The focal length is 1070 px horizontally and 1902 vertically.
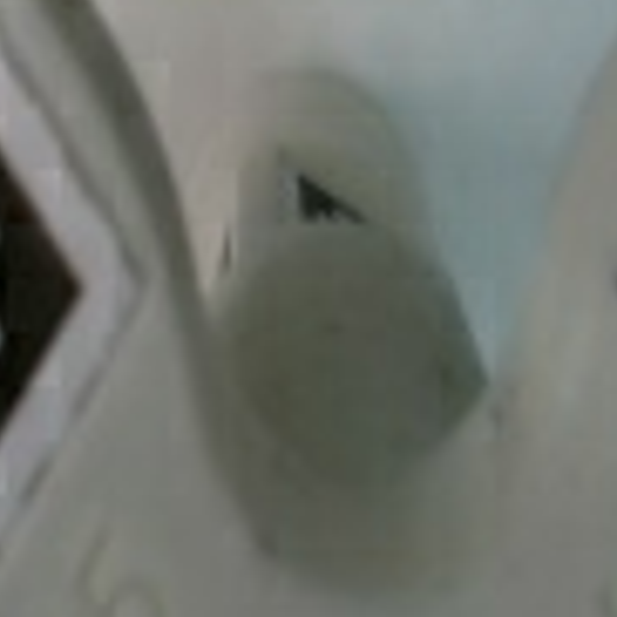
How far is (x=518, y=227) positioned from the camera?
0.176 metres

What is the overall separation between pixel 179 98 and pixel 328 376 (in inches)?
2.85

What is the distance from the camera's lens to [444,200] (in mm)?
174

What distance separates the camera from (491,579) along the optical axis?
0.218 feet

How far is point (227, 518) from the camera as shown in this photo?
65 mm

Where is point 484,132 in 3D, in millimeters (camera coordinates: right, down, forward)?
(28, -16, 172)

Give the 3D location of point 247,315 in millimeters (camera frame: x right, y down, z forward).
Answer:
(-6, 0, 109)

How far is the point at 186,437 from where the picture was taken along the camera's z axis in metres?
0.064

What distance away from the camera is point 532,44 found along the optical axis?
170mm

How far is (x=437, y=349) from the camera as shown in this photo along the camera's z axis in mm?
110

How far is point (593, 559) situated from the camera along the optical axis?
0.217 ft

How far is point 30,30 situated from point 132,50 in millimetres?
110

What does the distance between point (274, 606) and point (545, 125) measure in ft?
0.382

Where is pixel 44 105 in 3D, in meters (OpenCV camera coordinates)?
(-0.015, -0.006, 0.059)

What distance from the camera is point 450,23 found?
0.169 m
